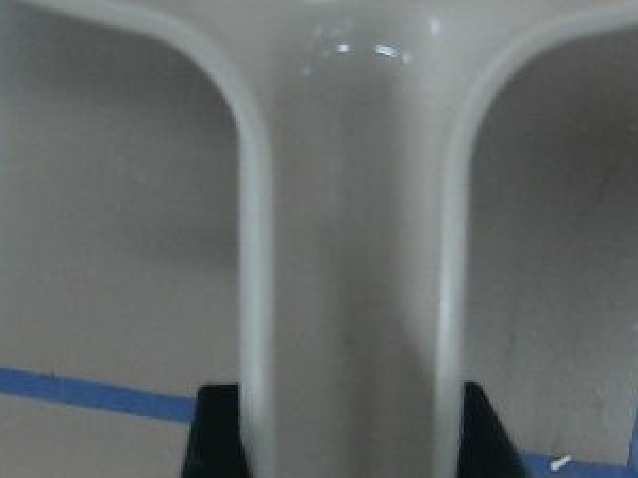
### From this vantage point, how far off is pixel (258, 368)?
~14.4 centimetres

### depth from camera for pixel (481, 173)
~32.8 centimetres

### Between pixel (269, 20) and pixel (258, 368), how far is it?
~5.3 centimetres

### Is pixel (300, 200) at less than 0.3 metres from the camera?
yes

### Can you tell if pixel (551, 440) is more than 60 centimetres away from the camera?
no

